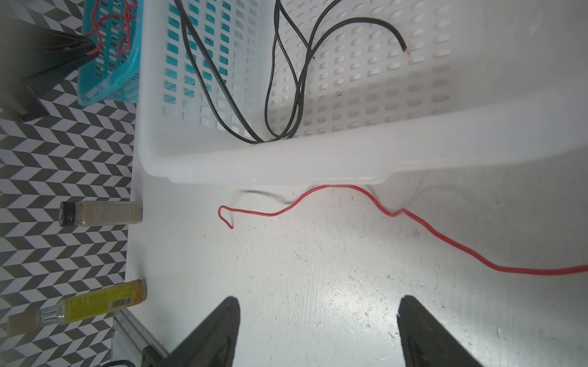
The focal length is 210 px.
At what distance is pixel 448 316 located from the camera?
13.4 centimetres

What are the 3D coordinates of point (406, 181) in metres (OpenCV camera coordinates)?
(0.072, -0.005, 0.156)

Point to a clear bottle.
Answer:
(102, 213)

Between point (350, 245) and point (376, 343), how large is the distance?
0.233ft

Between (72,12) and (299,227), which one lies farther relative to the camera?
(72,12)

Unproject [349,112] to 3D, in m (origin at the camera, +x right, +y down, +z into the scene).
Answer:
(0.036, -0.065, 0.188)

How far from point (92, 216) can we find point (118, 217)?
40 mm

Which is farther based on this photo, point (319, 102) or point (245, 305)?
point (245, 305)

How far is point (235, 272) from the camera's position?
0.27m

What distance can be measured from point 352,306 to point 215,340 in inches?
5.21

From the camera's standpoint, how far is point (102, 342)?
1.645 feet

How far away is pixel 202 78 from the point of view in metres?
0.21

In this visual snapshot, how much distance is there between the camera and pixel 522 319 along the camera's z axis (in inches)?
4.46

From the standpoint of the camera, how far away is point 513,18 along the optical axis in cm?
12.2

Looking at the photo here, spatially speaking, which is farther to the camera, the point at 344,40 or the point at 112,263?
the point at 112,263

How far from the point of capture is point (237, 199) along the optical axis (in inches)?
10.94

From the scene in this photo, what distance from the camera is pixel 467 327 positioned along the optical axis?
128mm

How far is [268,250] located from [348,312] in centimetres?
10.8

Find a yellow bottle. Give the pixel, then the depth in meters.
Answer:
[95,302], 0.359 meters
